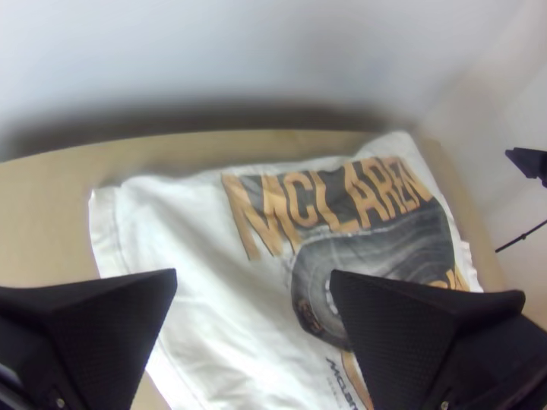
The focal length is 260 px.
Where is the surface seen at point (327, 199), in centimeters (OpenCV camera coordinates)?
(7.3, -0.8, 35.2)

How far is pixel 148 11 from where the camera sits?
0.964 feet

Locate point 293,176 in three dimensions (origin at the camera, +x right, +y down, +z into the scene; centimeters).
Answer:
(2.7, -3.9, 35.4)

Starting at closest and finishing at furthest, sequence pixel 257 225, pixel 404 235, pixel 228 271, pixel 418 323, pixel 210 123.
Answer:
pixel 418 323, pixel 228 271, pixel 257 225, pixel 404 235, pixel 210 123

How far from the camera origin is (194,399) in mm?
175

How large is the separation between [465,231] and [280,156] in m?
0.513

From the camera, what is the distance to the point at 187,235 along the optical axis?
0.818 feet

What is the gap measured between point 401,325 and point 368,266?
0.293 meters

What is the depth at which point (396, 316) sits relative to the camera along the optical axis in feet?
0.213

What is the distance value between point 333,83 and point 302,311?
0.558 m

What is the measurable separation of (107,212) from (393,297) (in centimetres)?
27.6

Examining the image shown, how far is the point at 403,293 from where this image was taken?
64 millimetres

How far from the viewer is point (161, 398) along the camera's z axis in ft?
0.583

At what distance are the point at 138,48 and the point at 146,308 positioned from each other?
17.57 inches

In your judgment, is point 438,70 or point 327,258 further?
point 438,70

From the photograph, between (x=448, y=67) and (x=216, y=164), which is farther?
(x=448, y=67)

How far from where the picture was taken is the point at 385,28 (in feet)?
1.558

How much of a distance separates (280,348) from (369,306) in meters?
0.169

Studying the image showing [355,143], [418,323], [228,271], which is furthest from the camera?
[355,143]

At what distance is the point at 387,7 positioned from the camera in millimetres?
416

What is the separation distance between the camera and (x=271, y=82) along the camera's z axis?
0.538 meters

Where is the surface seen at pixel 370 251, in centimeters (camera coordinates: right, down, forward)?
(13.5, 6.4, 34.4)

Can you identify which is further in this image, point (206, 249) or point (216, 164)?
point (216, 164)
